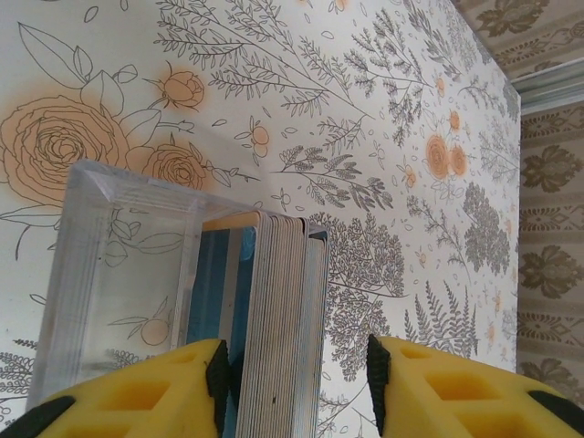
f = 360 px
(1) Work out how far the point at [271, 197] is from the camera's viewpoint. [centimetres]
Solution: It's about 19 centimetres away.
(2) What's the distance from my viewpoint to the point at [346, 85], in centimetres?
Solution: Roughly 24 centimetres.
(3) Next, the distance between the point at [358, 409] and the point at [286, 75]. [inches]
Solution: Around 8 inches, point to point.
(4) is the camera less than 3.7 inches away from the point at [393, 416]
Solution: yes
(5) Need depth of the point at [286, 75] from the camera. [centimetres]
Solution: Somewhere near 20 centimetres.
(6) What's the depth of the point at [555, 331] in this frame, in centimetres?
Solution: 43 centimetres.
